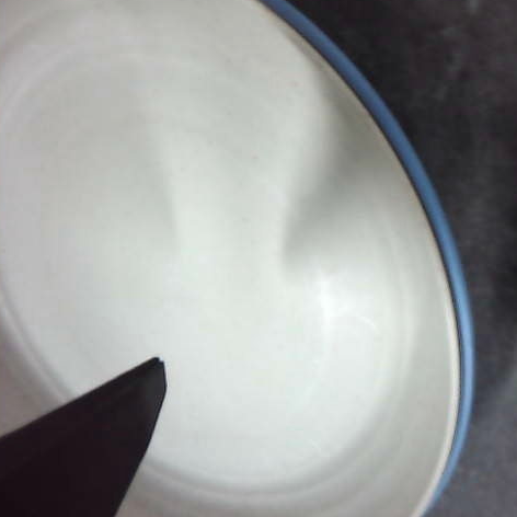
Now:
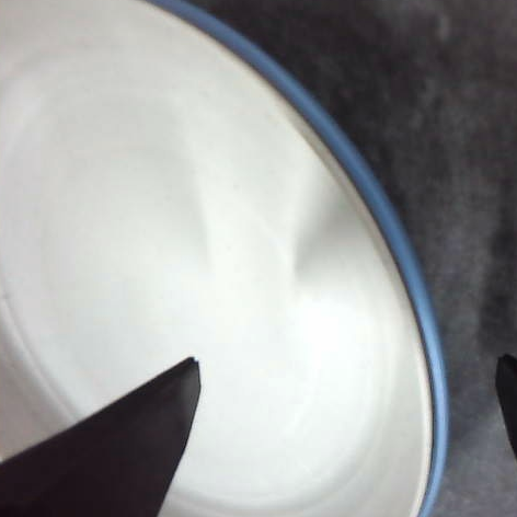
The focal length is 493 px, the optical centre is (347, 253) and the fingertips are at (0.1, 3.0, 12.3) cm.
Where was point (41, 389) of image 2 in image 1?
[31, 369]
